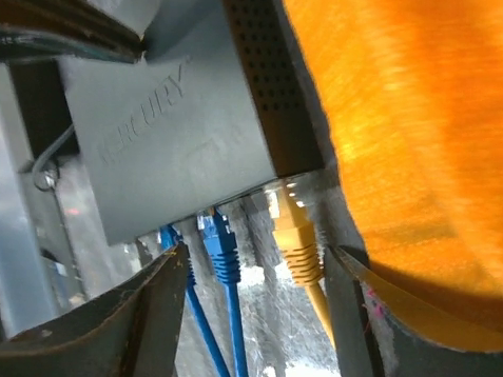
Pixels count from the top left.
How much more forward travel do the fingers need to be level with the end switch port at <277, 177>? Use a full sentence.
Along the gripper's pointing direction, the end switch port at <277, 177> lies ahead of the fingertips by 12 millimeters.

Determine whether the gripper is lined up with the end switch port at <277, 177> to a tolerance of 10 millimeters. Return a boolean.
false

